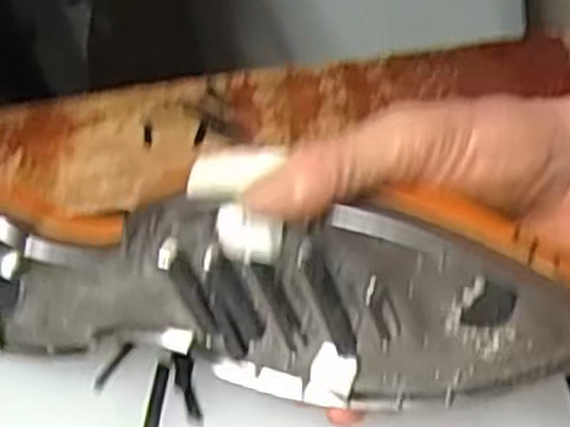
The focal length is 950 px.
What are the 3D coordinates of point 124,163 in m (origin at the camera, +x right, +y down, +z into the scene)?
(-0.097, -0.030, 0.584)

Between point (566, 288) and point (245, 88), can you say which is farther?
point (245, 88)

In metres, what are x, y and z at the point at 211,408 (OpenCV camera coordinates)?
(-0.031, 0.083, 0.401)

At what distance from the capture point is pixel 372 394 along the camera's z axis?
0.362 m

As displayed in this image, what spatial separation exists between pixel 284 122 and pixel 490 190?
0.974 ft

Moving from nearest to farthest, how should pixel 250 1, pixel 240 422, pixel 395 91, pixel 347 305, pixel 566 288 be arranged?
pixel 566 288
pixel 347 305
pixel 240 422
pixel 395 91
pixel 250 1

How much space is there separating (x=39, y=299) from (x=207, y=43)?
172.2 centimetres

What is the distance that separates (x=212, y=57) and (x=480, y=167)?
1.833 metres

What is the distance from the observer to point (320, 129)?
22.97 inches

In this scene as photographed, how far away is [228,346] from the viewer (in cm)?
37.3

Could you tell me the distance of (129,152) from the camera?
590mm

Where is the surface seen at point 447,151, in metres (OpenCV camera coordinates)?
(0.052, -0.020, 0.300)

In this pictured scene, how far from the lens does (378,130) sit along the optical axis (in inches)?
11.68

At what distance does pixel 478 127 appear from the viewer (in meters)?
0.302

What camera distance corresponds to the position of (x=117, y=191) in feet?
1.873

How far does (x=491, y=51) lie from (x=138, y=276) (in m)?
0.328

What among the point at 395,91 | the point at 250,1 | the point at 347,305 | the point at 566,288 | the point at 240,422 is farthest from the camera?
the point at 250,1

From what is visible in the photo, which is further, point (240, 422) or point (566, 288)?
point (240, 422)

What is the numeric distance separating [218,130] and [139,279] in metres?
0.238

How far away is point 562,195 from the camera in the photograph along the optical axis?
319mm

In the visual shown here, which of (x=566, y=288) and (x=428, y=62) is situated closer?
(x=566, y=288)

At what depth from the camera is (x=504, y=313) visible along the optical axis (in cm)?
30.6

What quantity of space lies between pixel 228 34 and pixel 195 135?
4.920 ft
